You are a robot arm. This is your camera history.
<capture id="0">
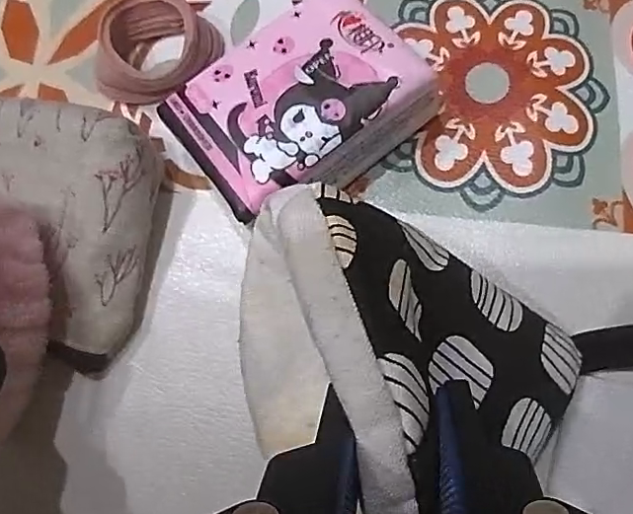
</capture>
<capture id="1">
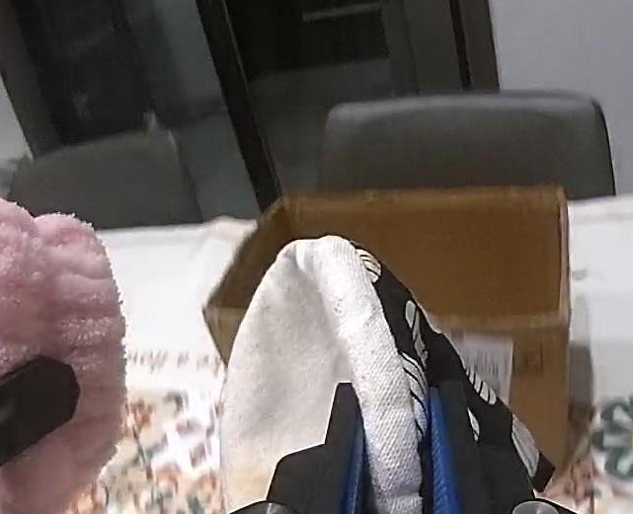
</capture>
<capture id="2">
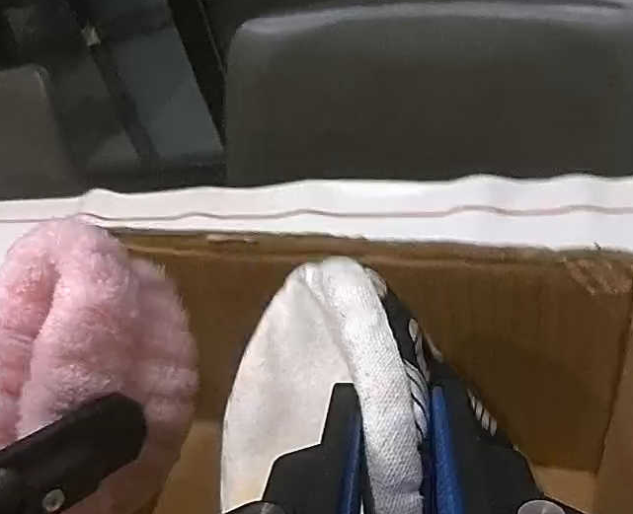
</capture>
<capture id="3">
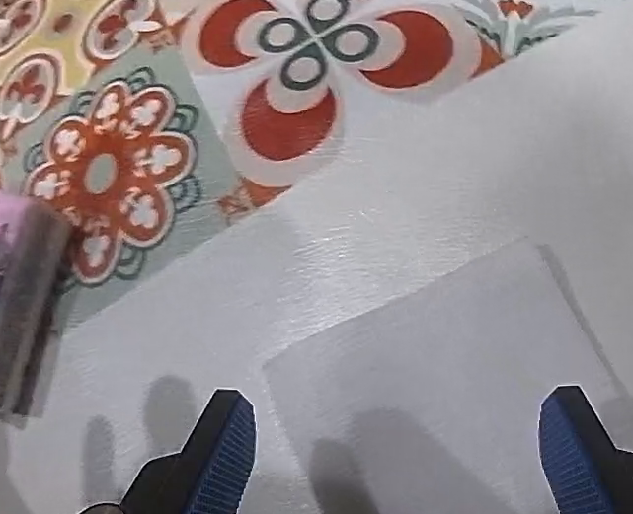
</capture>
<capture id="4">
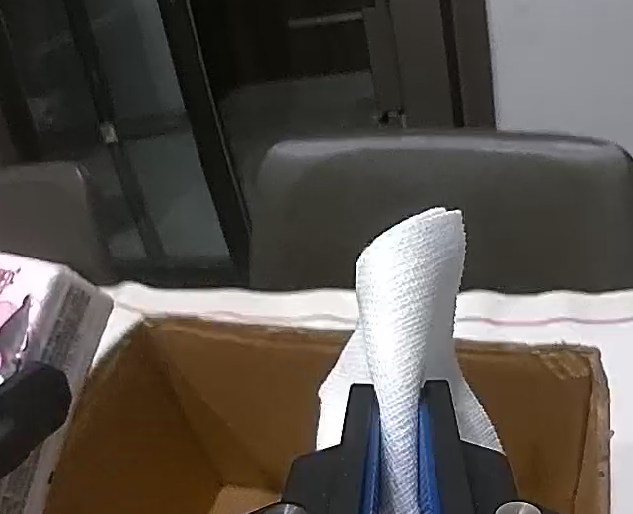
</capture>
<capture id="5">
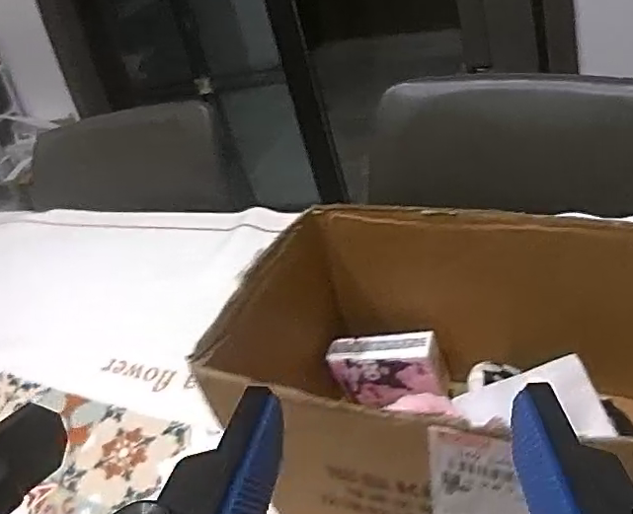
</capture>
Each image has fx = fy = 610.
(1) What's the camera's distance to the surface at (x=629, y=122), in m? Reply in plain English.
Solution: 0.513 m.
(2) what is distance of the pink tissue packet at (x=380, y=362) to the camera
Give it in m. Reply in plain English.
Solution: About 0.379 m.
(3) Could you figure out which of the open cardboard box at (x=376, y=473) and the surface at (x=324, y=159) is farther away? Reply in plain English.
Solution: The surface at (x=324, y=159) is the more distant one.
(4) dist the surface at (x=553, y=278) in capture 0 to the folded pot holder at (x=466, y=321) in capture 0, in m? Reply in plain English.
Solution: That's roughly 0.052 m.
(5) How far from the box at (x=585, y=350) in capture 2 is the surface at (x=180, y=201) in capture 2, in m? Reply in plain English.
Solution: About 0.383 m.
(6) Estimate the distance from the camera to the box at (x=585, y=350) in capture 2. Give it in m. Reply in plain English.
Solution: 0.192 m.
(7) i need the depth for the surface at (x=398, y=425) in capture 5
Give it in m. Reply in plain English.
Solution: The depth is 0.234 m.
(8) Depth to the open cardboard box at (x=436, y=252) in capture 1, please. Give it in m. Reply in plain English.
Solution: It's roughly 0.470 m from the lens.
